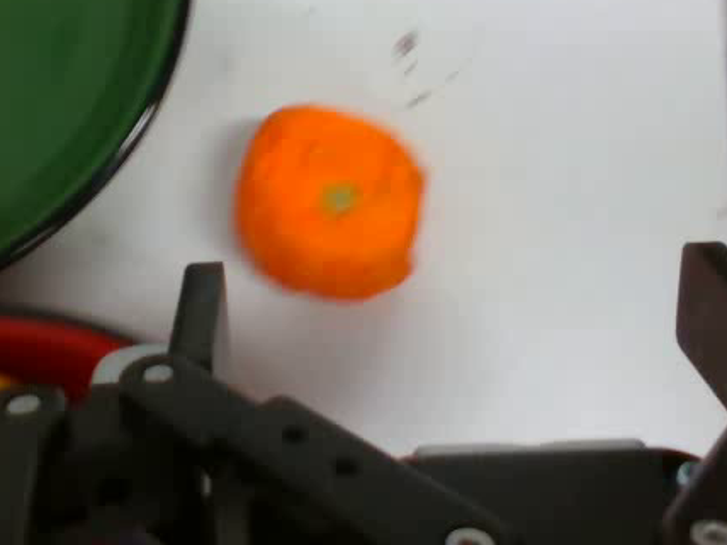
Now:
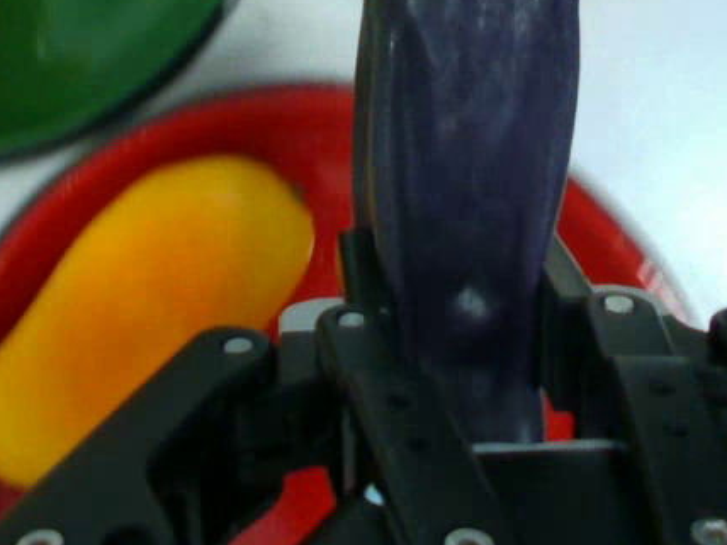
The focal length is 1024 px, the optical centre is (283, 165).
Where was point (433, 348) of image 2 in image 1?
out of view
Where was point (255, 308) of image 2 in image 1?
out of view
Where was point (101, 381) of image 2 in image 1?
out of view
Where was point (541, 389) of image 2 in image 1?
out of view
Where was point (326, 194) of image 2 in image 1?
hidden
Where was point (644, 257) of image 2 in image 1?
out of view
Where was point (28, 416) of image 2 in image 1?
out of view
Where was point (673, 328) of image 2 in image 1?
out of view
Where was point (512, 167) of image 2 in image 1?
out of view
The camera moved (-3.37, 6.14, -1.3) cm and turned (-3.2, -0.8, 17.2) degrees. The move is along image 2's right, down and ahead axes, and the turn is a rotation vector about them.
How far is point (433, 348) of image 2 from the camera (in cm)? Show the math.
Same point in image 1: out of view, so can't triangulate
Depth ~ 17.6 cm
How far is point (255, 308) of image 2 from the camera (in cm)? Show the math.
Same point in image 1: out of view, so can't triangulate
Depth ~ 29.6 cm
